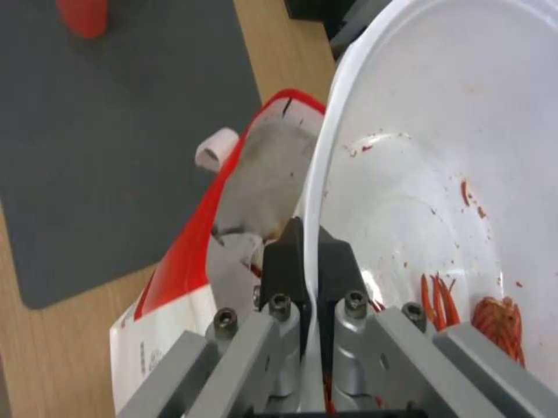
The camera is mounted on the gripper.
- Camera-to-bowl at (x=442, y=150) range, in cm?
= 19.5
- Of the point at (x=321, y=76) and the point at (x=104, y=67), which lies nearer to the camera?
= point at (x=104, y=67)
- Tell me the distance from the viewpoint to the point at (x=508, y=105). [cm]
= 17.6
